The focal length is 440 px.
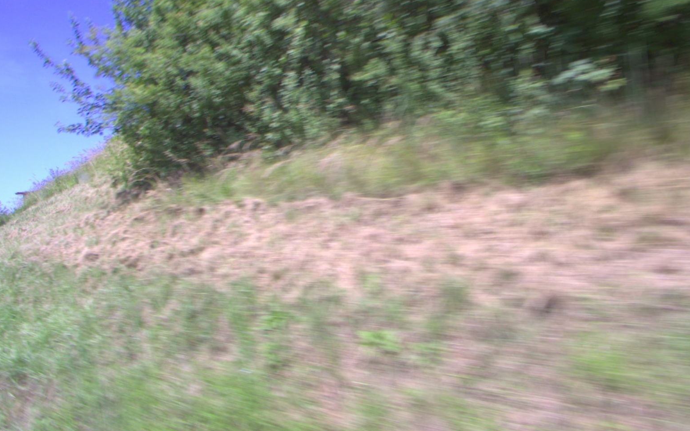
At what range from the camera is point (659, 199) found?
2.83m

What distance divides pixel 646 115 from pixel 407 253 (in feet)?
7.14

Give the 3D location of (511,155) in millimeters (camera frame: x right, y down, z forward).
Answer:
(1460, -501, 3830)

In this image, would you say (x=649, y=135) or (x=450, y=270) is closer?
(x=450, y=270)

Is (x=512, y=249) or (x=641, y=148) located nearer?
(x=512, y=249)

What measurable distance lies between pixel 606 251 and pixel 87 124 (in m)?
7.40

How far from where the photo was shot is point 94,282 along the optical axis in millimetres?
5088

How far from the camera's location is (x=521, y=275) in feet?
8.76

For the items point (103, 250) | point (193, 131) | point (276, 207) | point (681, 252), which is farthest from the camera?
point (193, 131)

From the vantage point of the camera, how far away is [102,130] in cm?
730

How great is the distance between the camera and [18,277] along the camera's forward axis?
240 inches

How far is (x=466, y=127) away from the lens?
14.7 ft

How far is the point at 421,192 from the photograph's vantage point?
12.8 feet

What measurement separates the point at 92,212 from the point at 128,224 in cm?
214

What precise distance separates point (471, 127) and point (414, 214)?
109 cm

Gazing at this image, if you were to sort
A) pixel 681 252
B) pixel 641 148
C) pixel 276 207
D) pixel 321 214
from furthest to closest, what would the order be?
pixel 276 207 > pixel 321 214 > pixel 641 148 > pixel 681 252

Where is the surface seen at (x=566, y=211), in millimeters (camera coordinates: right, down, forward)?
(1555, -25, 3039)

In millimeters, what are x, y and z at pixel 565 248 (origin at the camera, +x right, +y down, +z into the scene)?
(1404, 202, 2756)

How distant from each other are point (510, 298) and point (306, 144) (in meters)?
4.01

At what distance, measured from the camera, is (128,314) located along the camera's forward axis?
153 inches

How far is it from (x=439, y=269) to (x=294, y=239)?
1665 mm

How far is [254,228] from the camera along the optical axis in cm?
483
